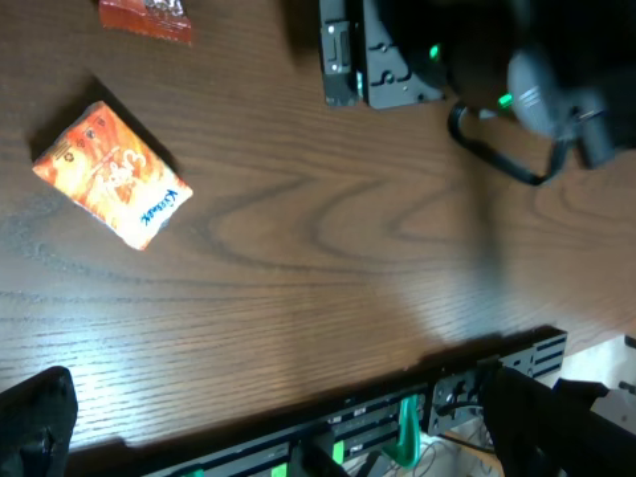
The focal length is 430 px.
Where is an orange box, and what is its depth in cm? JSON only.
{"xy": [100, 166], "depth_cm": 23.3}
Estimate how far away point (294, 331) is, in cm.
37.1
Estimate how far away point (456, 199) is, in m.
0.451
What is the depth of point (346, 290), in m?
0.394
